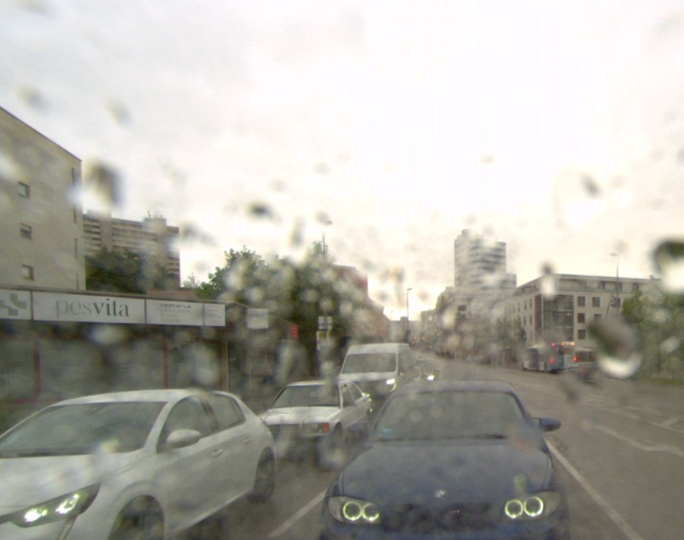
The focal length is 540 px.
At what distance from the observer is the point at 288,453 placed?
939 cm

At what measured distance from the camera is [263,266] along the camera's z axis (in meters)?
48.9

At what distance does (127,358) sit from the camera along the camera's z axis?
68.4 ft

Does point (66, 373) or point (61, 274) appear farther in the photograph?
point (61, 274)

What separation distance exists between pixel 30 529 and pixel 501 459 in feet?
10.5

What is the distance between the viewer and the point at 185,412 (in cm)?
579

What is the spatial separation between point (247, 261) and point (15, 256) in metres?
15.0

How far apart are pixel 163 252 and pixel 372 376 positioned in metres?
70.7

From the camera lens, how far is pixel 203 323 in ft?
70.1

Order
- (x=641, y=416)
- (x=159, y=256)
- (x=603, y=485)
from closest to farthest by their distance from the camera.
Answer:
(x=603, y=485), (x=641, y=416), (x=159, y=256)

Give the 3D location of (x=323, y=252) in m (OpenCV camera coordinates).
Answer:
(-1.11, -1.44, 56.17)

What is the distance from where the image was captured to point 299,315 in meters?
45.5

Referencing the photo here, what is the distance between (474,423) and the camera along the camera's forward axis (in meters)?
5.90

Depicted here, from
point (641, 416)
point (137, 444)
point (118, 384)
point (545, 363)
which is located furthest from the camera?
point (545, 363)

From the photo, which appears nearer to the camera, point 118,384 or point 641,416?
point 641,416

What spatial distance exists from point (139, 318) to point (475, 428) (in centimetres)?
1603

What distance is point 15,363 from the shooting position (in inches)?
748

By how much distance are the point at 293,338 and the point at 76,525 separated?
33.2 metres

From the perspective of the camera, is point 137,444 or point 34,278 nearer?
point 137,444

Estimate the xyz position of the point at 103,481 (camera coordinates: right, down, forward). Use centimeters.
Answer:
(-173, 162, 445)

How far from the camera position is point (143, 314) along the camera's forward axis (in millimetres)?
20080

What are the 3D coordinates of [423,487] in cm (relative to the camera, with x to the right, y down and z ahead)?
(54, 145, 347)

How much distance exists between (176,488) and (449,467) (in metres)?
2.49
